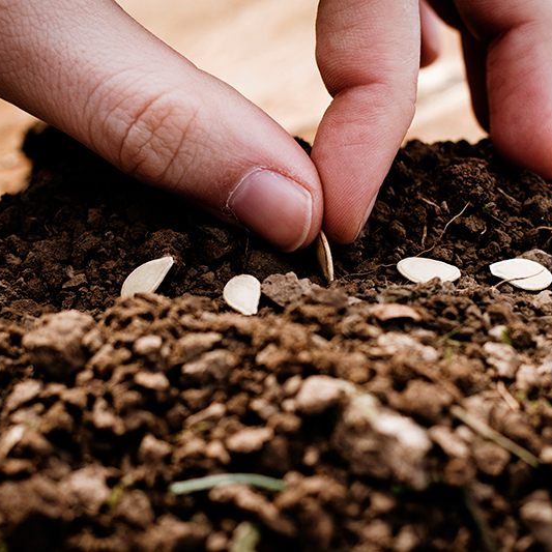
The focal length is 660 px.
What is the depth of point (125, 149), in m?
0.127
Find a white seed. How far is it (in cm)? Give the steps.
Position in the image: (427, 269)
Endpoints: (398, 266), (460, 273)
Apparent size = √((460 − 398)² + (273 − 266)²) = 62 px
Physical size ≈ 1.2 cm
Distance = focal length × physical size / apparent size = 660 × 1.2 / 62 = 12.8 cm
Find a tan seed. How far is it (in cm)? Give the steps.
Position in the image: (146, 277)
Endpoints: (121, 294), (172, 259)
Apparent size = √((172 − 121)² + (294 − 259)²) = 62 px
Physical size ≈ 1.1 cm
Distance = focal length × physical size / apparent size = 660 × 1.1 / 62 = 11.7 cm
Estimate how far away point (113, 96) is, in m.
0.122
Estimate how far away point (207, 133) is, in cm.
12.4
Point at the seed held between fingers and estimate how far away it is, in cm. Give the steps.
Position in the image: (325, 257)
Endpoints: (320, 230), (329, 284)
Apparent size = √((329 − 320)² + (284 − 230)²) = 55 px
Physical size ≈ 1.1 cm
Distance = focal length × physical size / apparent size = 660 × 1.1 / 55 = 13.2 cm
